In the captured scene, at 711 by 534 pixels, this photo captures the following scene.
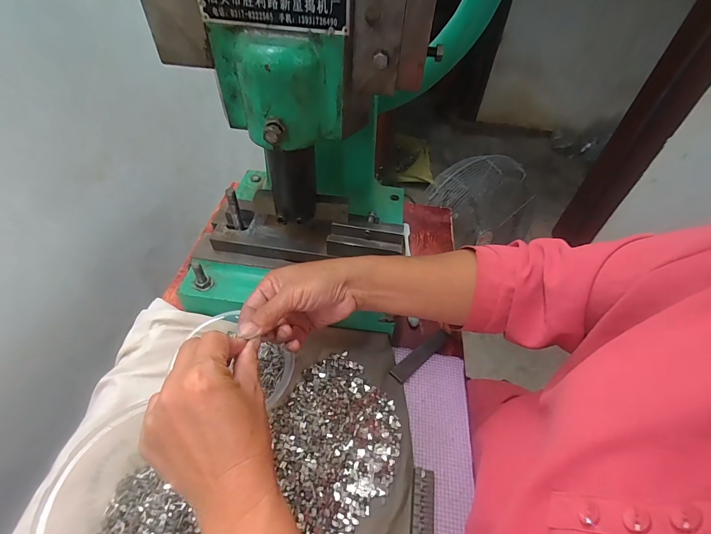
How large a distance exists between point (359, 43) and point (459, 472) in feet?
1.298

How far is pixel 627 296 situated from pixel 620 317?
1.9cm

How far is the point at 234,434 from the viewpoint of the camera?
20.5cm

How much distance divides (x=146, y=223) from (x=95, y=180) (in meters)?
0.125

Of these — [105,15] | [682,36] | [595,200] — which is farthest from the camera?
[595,200]

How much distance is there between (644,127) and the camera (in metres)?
1.207

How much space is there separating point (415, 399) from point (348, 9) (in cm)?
36.6

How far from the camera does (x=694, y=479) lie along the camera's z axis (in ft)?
0.548

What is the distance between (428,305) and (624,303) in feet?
0.516

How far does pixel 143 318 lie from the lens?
43.1 centimetres

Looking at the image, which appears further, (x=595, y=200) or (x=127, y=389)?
(x=595, y=200)

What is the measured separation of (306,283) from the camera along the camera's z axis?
31.0cm

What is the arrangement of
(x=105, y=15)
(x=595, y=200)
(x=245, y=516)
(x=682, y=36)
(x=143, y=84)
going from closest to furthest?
(x=245, y=516), (x=105, y=15), (x=143, y=84), (x=682, y=36), (x=595, y=200)

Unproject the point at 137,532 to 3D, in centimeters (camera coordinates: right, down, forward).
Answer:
(-17.5, 21.3, 27.9)

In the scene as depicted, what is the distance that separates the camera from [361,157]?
1.615ft

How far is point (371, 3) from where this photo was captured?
0.255m

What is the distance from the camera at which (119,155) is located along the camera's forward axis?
1.863 ft

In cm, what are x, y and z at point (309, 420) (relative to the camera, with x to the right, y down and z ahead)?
(-4.6, 15.2, 34.6)

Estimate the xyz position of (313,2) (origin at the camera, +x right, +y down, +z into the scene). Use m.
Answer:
(-0.031, -0.191, 0.251)

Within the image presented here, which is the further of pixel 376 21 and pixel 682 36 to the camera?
pixel 682 36

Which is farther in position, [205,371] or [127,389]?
[127,389]

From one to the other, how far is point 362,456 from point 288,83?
335 mm

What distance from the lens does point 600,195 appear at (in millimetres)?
1398
